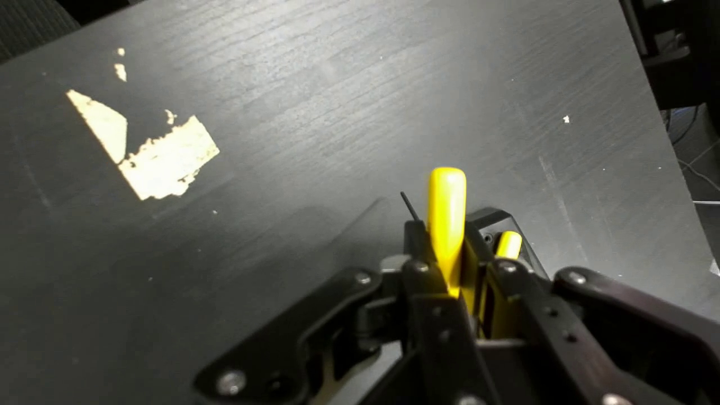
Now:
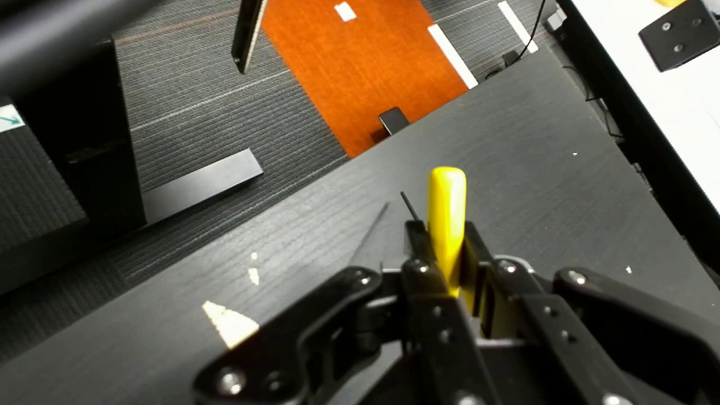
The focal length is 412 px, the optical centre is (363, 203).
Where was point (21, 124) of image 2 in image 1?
out of view
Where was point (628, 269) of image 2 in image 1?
[567, 117]
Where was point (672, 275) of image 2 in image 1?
[624, 131]
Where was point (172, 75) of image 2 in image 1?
out of view
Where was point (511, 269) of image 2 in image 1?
on the gripper
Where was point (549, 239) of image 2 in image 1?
[477, 73]
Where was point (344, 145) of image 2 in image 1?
out of view
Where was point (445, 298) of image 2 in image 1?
on the gripper
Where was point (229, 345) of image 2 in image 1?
[97, 129]
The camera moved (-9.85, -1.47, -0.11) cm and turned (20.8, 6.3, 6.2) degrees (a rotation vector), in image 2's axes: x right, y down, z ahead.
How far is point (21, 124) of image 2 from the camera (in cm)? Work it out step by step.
Same point in image 1: out of view, so can't triangulate
Depth by eye ≈ 85.1 cm
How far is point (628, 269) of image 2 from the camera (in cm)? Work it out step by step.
Same point in image 1: (567, 117)
Lens distortion: small
With the camera's turn undone = (567, 117) rotated by (-20.8, -6.3, -6.2) degrees = (508, 251)
Shift in x = 508 − 628 = -120 px
Pixels from centre = 508 − 363 = 145 px
Depth = (focal length × move right − pixels from centre × move ahead) ÷ shift = (412 × (-9.85) − 145 × (-0.11)) ÷ (-120) = (-4058.2 − (-15.95)) ÷ (-120) = -4042.25 ÷ (-120) = 33.7 cm
